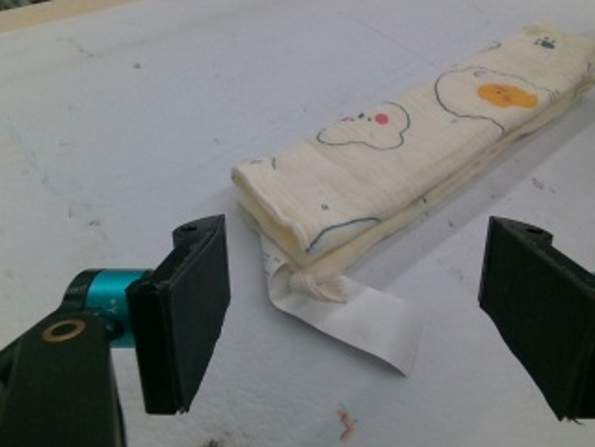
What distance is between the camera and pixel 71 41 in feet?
1.014

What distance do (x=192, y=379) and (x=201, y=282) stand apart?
0.019m

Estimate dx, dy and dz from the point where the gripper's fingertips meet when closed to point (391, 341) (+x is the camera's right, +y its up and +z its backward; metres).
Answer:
(0.026, -0.044, -0.061)

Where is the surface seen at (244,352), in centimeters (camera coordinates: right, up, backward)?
(-2.2, -5.4, -17.0)

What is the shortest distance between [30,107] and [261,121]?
0.144m

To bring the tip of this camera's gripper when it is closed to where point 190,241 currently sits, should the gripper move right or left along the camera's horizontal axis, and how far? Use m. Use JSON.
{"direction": "left", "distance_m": 0.038}

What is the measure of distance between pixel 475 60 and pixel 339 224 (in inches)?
7.51

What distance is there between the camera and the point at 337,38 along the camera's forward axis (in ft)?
1.121

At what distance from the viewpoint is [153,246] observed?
0.200 metres

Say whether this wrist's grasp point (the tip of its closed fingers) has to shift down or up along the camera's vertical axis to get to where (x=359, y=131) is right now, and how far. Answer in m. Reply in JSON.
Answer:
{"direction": "up", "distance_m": 0.060}

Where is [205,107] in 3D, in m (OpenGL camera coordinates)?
(-0.061, 0.077, -0.271)

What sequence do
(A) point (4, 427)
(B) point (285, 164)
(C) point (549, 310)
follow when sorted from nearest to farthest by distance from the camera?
(A) point (4, 427)
(C) point (549, 310)
(B) point (285, 164)

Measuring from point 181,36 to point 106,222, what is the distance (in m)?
0.189

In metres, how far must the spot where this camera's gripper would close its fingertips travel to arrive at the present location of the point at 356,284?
0.080

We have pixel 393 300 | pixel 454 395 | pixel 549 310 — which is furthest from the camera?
pixel 393 300

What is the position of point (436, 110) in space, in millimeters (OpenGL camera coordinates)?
(84, 68, -241)

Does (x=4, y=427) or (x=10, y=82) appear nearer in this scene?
(x=4, y=427)

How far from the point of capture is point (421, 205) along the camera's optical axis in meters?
0.216

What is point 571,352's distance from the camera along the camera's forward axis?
70 mm

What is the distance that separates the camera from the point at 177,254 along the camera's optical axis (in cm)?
8.4

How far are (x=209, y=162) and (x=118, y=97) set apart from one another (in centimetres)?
8.8

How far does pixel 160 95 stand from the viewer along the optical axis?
275mm

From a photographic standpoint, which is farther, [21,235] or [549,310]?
[21,235]

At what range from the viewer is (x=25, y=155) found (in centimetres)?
23.3

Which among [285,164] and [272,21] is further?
[272,21]

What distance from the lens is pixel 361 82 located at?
0.992 ft

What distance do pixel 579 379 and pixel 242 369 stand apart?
12.5 centimetres
